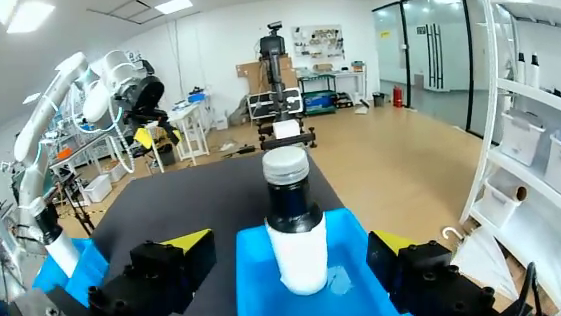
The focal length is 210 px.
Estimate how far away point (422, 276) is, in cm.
6.3
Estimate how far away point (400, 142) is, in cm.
249.2
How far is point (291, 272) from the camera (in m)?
0.223
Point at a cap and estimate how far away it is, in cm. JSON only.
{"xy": [286, 166], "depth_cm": 17.0}
